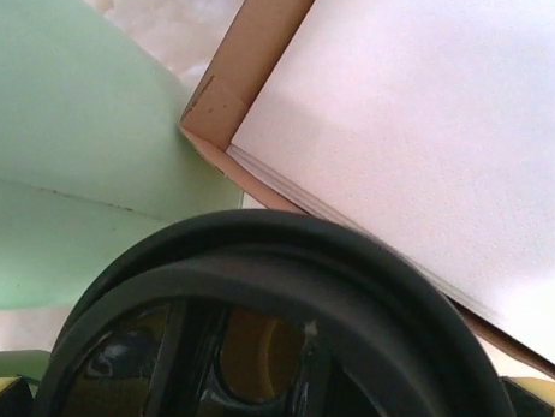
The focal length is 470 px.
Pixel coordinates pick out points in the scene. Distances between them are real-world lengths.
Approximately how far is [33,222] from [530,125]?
14.5cm

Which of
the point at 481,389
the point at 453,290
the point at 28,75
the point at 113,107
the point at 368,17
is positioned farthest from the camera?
the point at 368,17

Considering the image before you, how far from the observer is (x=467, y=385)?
7.0cm

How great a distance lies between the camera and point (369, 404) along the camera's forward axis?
6.2 cm

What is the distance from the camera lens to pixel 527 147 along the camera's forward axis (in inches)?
5.91

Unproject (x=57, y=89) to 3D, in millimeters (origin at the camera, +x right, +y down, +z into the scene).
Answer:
(-50, -27, 105)

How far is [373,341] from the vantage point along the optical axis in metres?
0.063

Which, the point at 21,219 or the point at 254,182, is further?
the point at 254,182

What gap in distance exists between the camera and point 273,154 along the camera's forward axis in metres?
0.177

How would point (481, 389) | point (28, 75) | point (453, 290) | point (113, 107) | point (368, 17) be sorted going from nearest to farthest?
point (481, 389), point (28, 75), point (113, 107), point (453, 290), point (368, 17)

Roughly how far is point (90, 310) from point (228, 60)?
0.114 m

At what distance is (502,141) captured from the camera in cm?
15.3

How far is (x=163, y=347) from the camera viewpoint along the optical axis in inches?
2.78

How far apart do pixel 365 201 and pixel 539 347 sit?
70 millimetres

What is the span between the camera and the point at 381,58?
171 millimetres

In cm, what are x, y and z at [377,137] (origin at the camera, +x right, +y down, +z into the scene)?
(3.5, -2.5, 16.8)

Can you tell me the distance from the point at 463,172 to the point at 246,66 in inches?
3.34

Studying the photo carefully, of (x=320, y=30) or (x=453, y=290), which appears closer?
(x=453, y=290)

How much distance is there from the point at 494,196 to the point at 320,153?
0.060 metres

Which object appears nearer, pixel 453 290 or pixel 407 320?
pixel 407 320

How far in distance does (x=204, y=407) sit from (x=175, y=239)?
1.12 inches

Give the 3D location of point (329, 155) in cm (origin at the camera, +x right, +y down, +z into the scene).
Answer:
(1.9, -1.9, 17.3)

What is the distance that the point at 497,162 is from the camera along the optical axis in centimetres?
15.3
